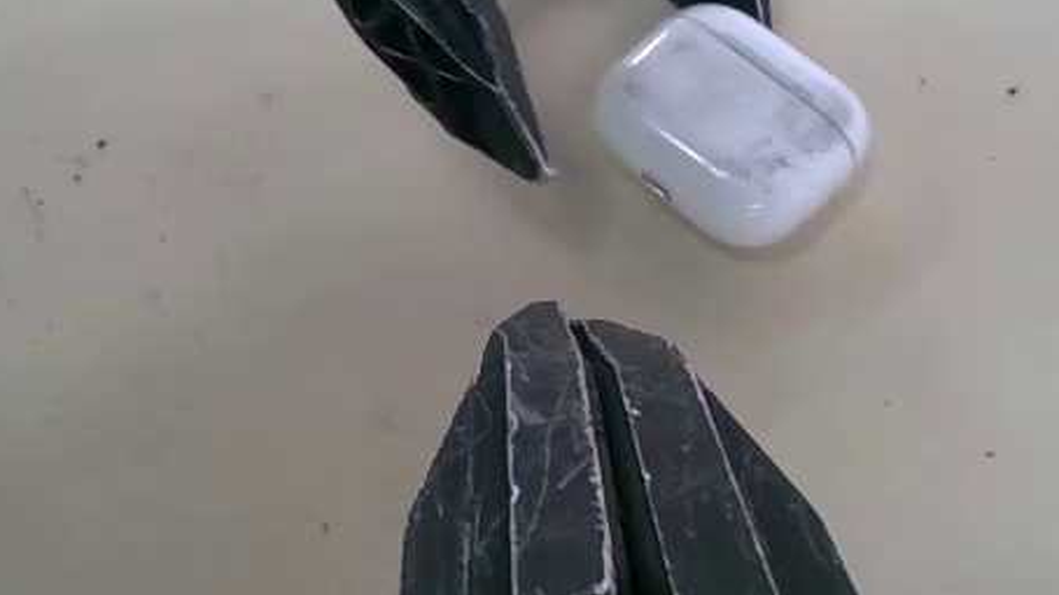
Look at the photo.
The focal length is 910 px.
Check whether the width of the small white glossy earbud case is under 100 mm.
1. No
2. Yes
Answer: 2. Yes
